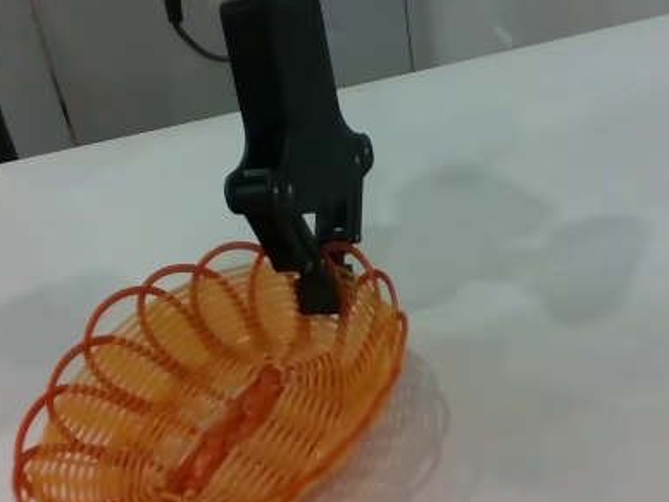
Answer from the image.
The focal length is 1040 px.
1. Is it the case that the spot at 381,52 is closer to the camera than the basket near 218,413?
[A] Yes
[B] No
B
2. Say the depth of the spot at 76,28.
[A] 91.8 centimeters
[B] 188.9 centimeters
B
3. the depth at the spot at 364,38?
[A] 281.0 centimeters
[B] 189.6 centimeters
B
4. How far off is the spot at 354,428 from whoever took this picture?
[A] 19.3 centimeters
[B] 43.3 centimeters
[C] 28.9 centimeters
B
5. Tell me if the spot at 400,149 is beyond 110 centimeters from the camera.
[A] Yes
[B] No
B
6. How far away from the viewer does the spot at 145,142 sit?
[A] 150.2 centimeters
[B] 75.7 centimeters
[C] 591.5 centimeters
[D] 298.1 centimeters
B
